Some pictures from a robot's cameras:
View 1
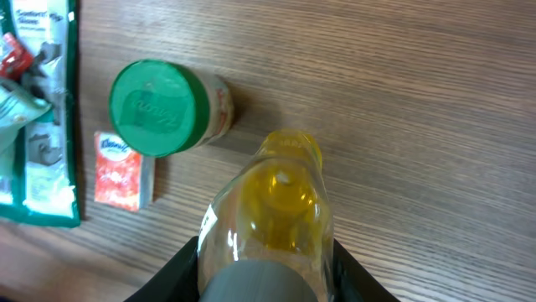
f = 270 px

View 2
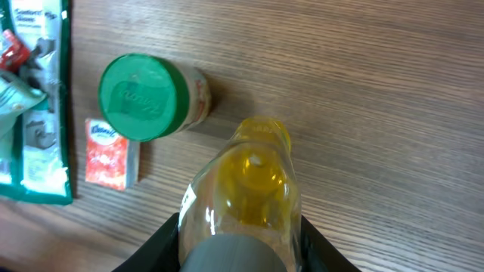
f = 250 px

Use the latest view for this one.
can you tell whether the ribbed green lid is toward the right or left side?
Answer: left
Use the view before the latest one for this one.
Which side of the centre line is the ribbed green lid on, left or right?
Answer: left
